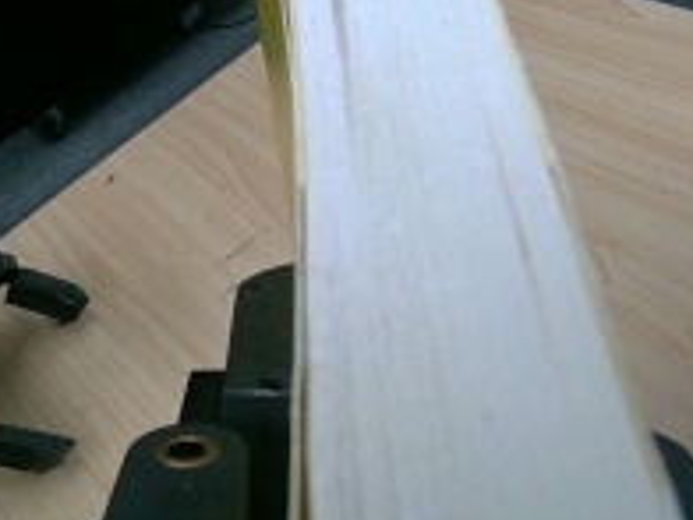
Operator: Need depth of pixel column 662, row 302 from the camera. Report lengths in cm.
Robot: 34.0cm.
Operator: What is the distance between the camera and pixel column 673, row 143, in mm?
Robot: 396mm.
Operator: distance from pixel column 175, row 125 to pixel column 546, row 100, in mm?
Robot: 240mm.
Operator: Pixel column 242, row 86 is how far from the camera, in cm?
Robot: 52.4cm.
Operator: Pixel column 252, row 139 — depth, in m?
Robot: 0.483m.
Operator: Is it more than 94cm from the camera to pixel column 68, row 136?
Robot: Yes.
